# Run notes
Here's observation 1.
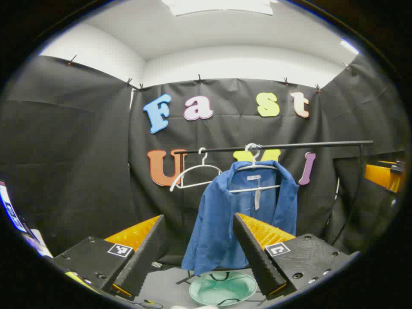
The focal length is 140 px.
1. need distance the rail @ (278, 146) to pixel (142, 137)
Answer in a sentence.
The distance separating the rail @ (278, 146) and pixel (142, 137) is roughly 884 mm.
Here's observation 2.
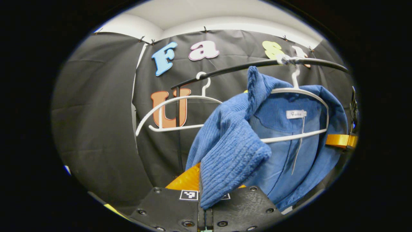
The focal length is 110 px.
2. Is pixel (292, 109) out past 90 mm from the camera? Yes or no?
Yes.
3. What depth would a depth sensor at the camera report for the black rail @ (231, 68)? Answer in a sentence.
The range from the camera to the black rail @ (231, 68) is 208 mm.
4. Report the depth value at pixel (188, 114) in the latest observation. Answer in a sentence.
In camera coordinates, pixel (188, 114) in the latest observation has a depth of 581 mm.
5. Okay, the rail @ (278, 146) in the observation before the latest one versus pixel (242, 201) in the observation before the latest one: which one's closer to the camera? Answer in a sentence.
Between the rail @ (278, 146) in the observation before the latest one and pixel (242, 201) in the observation before the latest one, the lens is nearest to the rail @ (278, 146) in the observation before the latest one.
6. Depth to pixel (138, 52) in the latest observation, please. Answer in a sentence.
The picture puts pixel (138, 52) in the latest observation at a depth of 573 mm.
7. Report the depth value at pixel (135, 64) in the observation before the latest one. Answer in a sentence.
Pixel (135, 64) in the observation before the latest one is at a depth of 1287 mm.
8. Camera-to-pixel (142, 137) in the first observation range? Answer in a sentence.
The camera sees pixel (142, 137) in the first observation at a depth of 925 mm.
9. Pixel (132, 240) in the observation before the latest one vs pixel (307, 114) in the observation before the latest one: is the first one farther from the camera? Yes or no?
No.
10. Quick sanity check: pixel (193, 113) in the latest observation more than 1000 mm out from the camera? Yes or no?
No.
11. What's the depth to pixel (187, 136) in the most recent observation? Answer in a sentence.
The camera is separated from pixel (187, 136) in the most recent observation by 588 mm.
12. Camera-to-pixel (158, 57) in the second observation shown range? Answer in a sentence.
The camera is separated from pixel (158, 57) in the second observation shown by 612 mm.
